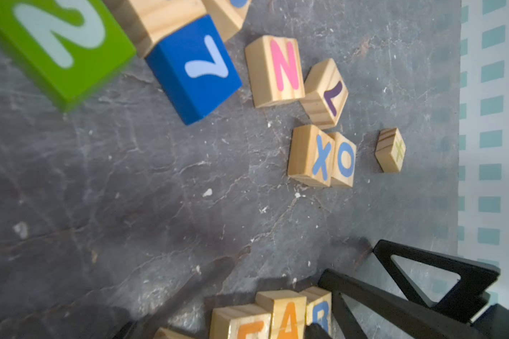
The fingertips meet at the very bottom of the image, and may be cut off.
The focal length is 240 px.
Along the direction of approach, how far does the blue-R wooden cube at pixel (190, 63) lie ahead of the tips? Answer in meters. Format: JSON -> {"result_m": 0.044}
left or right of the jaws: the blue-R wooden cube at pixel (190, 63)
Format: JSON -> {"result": "left"}
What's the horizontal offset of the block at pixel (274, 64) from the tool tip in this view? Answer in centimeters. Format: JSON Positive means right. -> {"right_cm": 2.8}
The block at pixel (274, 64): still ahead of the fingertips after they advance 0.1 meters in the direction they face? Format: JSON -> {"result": false}
